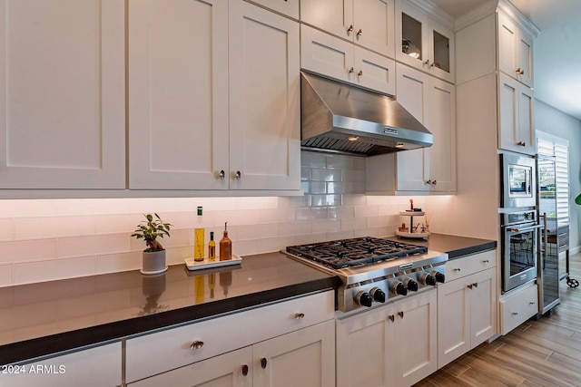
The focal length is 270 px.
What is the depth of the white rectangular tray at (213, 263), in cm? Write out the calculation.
Opposite edges: (185, 265), (241, 260)
Actual size ≈ 31.1 cm
Size in the image = √((241 - 185)² + (265 - 260)²) = 56 px
Depth = focal length · actual size / size in the image = 270 · 31.1 / 56 = 149.9 cm
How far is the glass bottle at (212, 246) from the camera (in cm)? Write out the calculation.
Opposite edges: (211, 231), (211, 261)
Actual size ≈ 17.1 cm
Size in the image = 261 - 231 = 30 px
Depth = focal length · actual size / size in the image = 270 · 17.1 / 30 = 153.9 cm
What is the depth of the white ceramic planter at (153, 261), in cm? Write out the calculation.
Opposite edges: (141, 261), (166, 261)
Actual size ≈ 12.4 cm
Size in the image = 166 - 141 = 25 px
Depth = focal length · actual size / size in the image = 270 · 12.4 / 25 = 133.9 cm
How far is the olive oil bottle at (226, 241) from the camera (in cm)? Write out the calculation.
Opposite edges: (225, 221), (225, 260)
Actual size ≈ 22.2 cm
Size in the image = 260 - 221 = 39 px
Depth = focal length · actual size / size in the image = 270 · 22.2 / 39 = 153.7 cm
